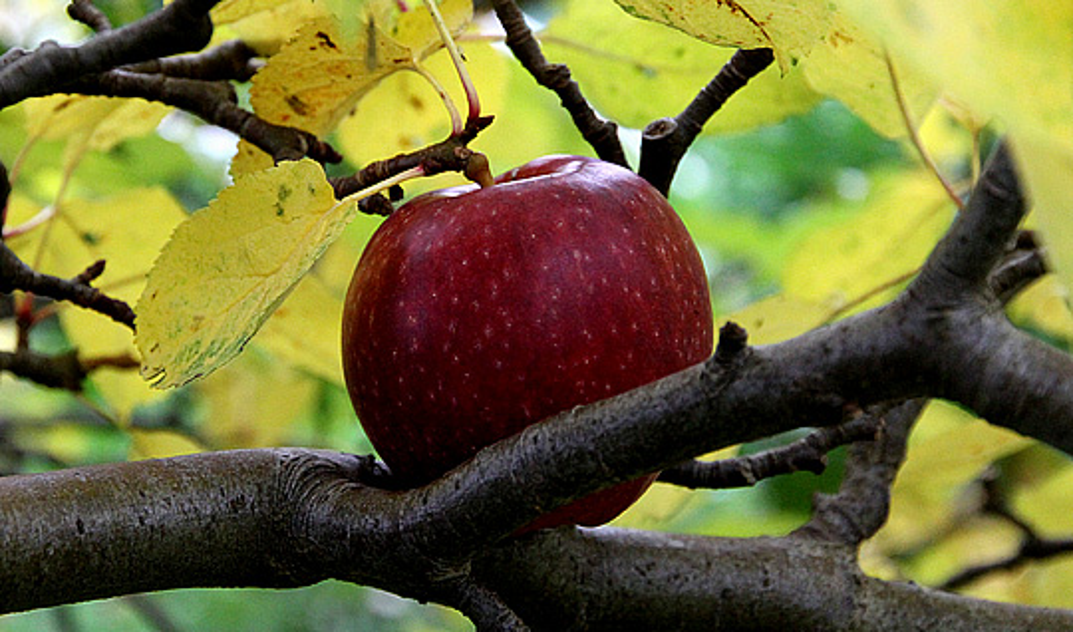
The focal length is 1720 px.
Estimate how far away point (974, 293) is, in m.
0.302
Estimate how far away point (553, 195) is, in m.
0.373
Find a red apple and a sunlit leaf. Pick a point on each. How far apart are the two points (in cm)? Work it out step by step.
Red apple: pixel (517, 315), depth: about 36.1 cm
Sunlit leaf: pixel (233, 269), depth: about 34.8 cm
Offset in the image plane: about 5.8 cm
Depth offset = 36.1 - 34.8 = 1.3 cm
Distance = sqrt(offset in the image plane^2 + depth offset^2) = sqrt(5.8^2 + 1.3^2) = 5.9 cm
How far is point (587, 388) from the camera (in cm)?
36.4
